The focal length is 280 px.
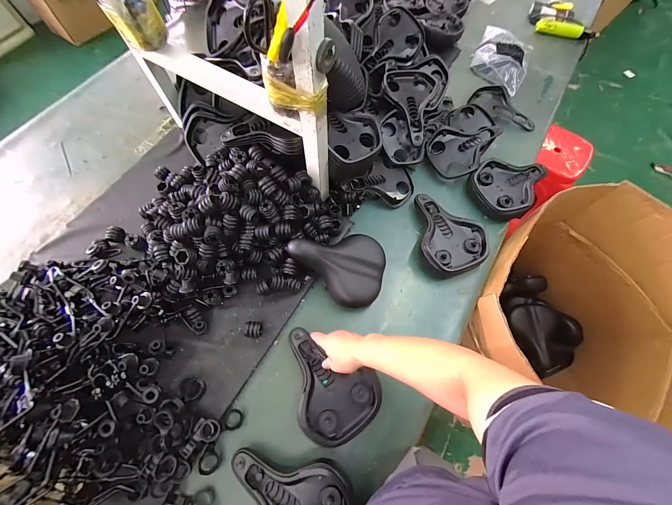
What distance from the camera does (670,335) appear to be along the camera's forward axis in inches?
36.11

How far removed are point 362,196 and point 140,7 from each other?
65.0 centimetres

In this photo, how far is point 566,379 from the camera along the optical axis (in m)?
1.173

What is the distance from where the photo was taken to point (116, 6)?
1.931 ft

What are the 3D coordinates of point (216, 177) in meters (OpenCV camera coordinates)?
(-0.305, -0.192, 0.722)

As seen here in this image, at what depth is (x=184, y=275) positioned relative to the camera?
0.657m

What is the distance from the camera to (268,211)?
27.22 inches

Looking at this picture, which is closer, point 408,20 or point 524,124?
point 408,20

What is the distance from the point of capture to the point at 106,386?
0.544 m

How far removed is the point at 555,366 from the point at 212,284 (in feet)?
4.632

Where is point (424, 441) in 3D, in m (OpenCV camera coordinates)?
(0.219, 0.469, 0.703)

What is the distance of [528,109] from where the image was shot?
1.041 metres

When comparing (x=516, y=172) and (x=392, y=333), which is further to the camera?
(x=516, y=172)

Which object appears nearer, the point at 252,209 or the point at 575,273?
the point at 252,209

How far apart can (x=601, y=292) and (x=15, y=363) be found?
5.523 feet

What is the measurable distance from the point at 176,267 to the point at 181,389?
0.898ft

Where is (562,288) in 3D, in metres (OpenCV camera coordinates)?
(0.976, 0.153, 1.217)

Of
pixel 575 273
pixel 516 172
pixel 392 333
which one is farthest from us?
pixel 575 273

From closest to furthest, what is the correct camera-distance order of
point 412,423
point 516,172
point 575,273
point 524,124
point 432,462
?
point 432,462, point 412,423, point 516,172, point 524,124, point 575,273

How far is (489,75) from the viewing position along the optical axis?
1078 mm

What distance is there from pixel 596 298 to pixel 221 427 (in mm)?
1382

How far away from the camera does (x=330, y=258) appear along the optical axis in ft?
2.236

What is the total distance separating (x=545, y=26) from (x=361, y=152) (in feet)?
3.864
